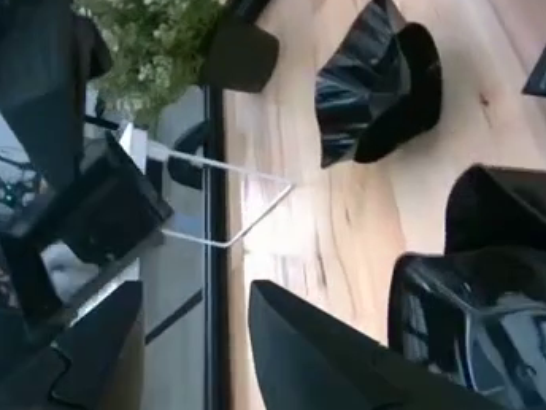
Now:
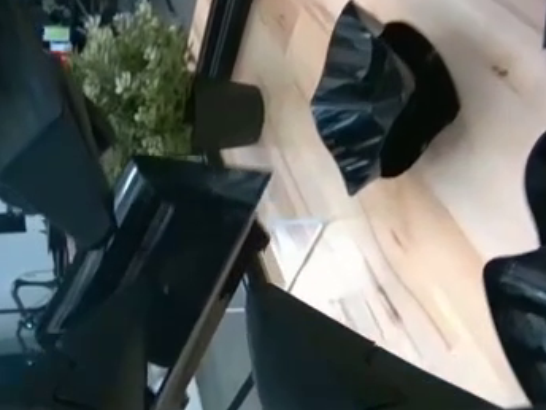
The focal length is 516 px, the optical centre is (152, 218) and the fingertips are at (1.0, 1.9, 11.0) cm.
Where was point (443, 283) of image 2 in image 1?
[369, 262]
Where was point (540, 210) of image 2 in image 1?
[453, 225]
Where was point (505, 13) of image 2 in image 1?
[508, 49]
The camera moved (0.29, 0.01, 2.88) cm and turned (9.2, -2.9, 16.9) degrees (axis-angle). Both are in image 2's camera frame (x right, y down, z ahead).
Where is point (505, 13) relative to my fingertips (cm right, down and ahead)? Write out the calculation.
Match in image 1: (508, 49)
Lens distortion: small
Without the rotation = (508, 49) rotated by (-9.2, 2.9, -16.9) degrees = (475, 35)
Parallax in x = 475 - 505 = -30 px
Pixels from centre = 475 - 152 = 323 px
Depth = (focal length * move right - pixels from centre * move ahead) / parallax = (516 * 0.29 - 323 * 2.88) / (-30) = (149.64 - 930.24) / (-30) = -780.6 / (-30) = 26.0 cm
Right of the camera ≈ 18.1 cm
Down from the camera ≈ -10.5 cm
From the fingertips = (right, down, depth) - fingertips = (18.1, -10.5, 26.0) - (1.0, 1.9, 11.0) = (17.1, -12.4, 15.0) cm
Is that point where the fingertips would close? no
